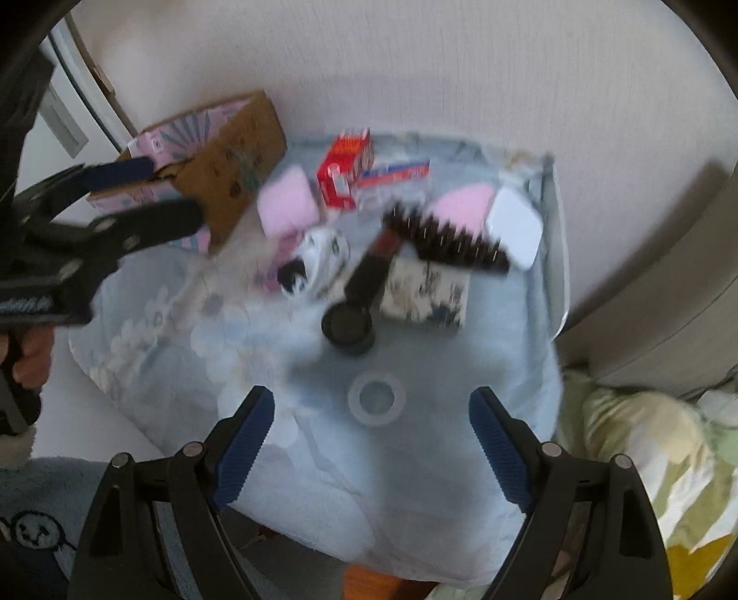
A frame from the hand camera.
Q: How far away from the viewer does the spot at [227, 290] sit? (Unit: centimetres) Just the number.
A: 26
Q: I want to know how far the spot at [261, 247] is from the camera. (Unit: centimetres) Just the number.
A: 27
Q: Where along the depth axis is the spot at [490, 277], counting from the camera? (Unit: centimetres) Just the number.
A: 23
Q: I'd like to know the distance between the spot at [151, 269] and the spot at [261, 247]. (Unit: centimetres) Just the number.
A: 17
